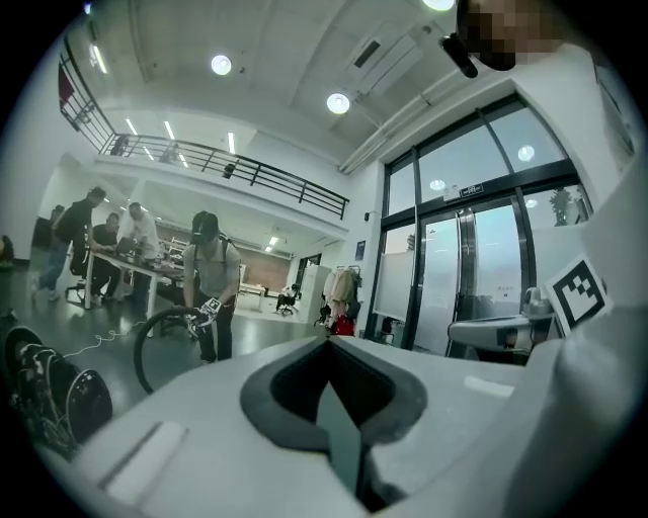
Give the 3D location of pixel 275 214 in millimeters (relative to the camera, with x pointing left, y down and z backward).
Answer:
(1060, -966, -3094)

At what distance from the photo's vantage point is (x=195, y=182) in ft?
7.751

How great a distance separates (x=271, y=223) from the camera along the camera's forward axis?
370.0cm

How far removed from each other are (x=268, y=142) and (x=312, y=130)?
4.331 ft

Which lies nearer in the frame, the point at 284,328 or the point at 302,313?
the point at 284,328

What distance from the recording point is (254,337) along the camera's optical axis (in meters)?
2.011

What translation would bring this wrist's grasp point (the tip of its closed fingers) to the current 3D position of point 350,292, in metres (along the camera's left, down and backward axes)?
(-0.441, 0.532, -2.538)

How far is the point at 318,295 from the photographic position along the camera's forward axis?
3902 millimetres

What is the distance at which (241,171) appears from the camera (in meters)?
2.921

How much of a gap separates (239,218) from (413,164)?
4329 millimetres

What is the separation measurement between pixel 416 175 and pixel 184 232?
23.294 feet

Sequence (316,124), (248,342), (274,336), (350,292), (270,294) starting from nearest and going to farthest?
(248,342) < (274,336) < (350,292) < (316,124) < (270,294)

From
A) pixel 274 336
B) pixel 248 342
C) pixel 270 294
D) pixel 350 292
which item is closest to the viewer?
pixel 248 342

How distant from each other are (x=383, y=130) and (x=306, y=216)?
2.618m

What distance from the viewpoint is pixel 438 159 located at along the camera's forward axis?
83.02 inches

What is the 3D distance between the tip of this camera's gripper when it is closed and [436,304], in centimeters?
235.2

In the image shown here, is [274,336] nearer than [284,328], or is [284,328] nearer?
[274,336]

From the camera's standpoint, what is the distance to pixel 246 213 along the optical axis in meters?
3.295

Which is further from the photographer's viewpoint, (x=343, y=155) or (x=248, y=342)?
(x=343, y=155)

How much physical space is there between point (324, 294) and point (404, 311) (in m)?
1.663

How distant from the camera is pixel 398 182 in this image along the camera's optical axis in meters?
3.012

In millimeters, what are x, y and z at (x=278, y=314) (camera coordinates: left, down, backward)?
(1515, 1765, -4682)

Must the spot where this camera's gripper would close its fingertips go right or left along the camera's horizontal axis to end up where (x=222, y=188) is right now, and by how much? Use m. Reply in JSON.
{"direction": "left", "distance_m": 2.132}

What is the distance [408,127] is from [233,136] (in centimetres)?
518.7

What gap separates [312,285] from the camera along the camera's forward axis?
156.52 inches

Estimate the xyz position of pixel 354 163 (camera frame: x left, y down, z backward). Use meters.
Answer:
(-0.803, -2.658, -3.727)

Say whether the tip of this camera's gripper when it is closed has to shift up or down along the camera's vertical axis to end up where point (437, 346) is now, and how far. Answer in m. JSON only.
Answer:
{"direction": "down", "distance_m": 1.110}
